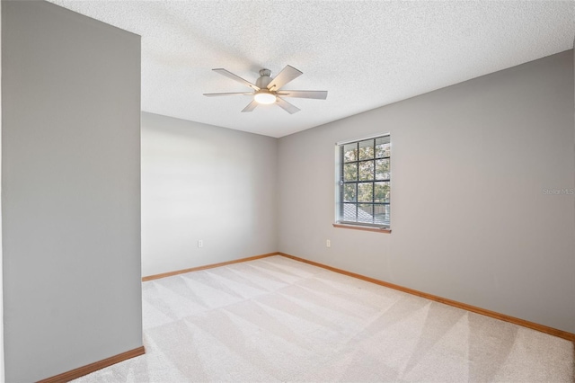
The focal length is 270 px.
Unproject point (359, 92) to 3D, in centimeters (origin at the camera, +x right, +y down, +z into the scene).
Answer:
(86, -118, 319)

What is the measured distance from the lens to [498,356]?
2053 mm

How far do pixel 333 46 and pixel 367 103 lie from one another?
155 cm

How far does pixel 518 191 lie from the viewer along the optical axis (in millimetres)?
2586

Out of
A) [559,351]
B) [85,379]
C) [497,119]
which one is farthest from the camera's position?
[497,119]

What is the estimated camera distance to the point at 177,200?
428 cm

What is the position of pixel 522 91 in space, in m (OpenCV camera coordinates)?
(2.26, -0.96, 2.58)

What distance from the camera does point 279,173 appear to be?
5.57 meters

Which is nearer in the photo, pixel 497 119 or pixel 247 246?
pixel 497 119

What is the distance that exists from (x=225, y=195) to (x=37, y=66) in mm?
3296

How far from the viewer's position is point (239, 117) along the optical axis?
13.8 feet

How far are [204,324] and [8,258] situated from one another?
1.57 m

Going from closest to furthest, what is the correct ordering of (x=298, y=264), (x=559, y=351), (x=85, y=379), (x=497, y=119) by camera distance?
(x=85, y=379), (x=559, y=351), (x=497, y=119), (x=298, y=264)

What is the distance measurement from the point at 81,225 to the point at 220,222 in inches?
116

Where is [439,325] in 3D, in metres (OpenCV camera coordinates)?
(1.44, 1.27, 2.53)

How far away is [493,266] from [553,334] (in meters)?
0.66

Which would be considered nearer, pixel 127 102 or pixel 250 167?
pixel 127 102

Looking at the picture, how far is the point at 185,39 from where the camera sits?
2.11m

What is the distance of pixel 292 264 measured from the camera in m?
4.79

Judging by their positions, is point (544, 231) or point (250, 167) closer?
point (544, 231)

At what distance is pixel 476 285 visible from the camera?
283 cm

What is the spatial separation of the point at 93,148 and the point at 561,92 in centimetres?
388

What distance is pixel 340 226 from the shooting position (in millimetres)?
4324
